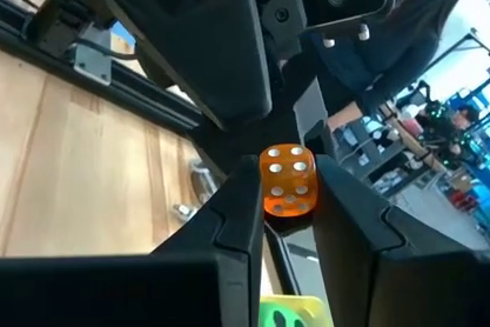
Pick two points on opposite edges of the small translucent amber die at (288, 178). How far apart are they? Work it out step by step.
Real size ≈ 2.0 cm
Edges: (285, 143), (293, 218)
Apparent size = √((293 - 285)² + (218 - 143)²) = 75 px
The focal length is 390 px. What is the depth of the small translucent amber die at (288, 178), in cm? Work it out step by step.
Depth = focal length · real size / apparent size = 390 · 2.0 / 75 = 10.4 cm
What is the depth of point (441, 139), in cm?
365.0
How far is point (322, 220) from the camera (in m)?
0.087
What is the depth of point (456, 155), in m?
3.661
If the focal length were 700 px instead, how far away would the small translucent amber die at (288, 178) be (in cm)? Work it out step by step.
Depth = focal length · real size / apparent size = 700 · 2.0 / 75 = 18.7 cm
